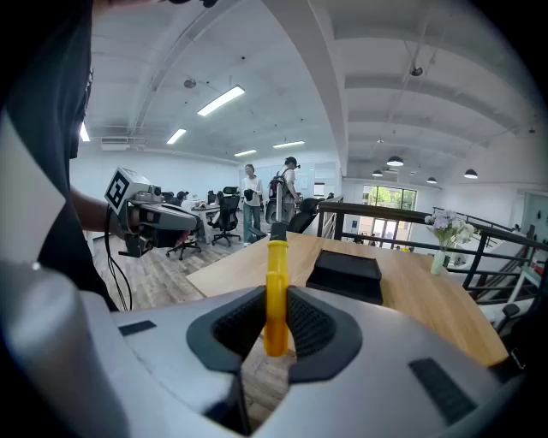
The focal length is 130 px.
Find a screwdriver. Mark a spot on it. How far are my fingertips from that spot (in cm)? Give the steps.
Where the fingertips would meet: at (266, 281), depth ≈ 10.7 cm
Screwdriver: at (276, 291), depth ≈ 9.9 cm
Forward = object depth - fingertip depth = 9.9 - 10.7 = -0.8 cm
Right of the fingertips ≈ 0.8 cm
Down from the fingertips ≈ 0.5 cm
Total distance = sqrt(forward^2 + right^2 + down^2) = sqrt((-0.8)^2 + 0.8^2 + 0.5^2) = 1.2 cm
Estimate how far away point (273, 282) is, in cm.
10.2
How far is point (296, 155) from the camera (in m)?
5.307
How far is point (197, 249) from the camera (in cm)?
239.3
